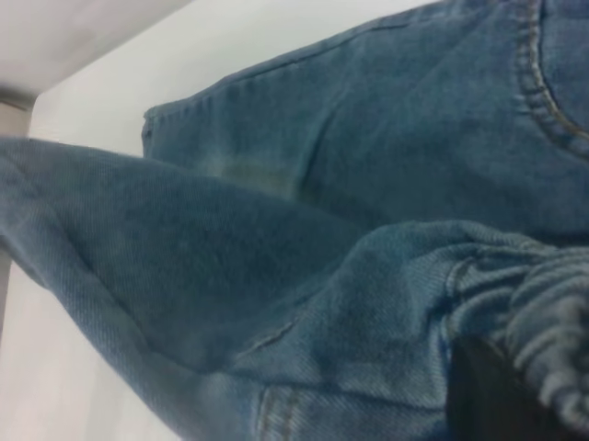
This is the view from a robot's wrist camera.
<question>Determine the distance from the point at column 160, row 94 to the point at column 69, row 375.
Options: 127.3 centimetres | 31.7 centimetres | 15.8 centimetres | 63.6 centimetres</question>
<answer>31.7 centimetres</answer>
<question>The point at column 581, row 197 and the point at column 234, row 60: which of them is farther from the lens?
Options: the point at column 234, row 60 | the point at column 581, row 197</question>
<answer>the point at column 234, row 60</answer>
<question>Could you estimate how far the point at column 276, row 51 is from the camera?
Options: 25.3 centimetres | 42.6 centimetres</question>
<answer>42.6 centimetres</answer>
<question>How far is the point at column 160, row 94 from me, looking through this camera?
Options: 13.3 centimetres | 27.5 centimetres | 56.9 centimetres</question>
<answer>56.9 centimetres</answer>
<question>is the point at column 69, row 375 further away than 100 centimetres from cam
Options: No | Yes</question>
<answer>No</answer>
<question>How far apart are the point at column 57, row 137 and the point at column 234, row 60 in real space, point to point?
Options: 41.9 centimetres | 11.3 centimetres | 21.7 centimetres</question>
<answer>41.9 centimetres</answer>
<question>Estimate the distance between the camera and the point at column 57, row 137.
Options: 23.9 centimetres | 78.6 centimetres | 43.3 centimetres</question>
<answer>78.6 centimetres</answer>
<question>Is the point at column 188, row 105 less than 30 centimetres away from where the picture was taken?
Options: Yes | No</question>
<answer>No</answer>
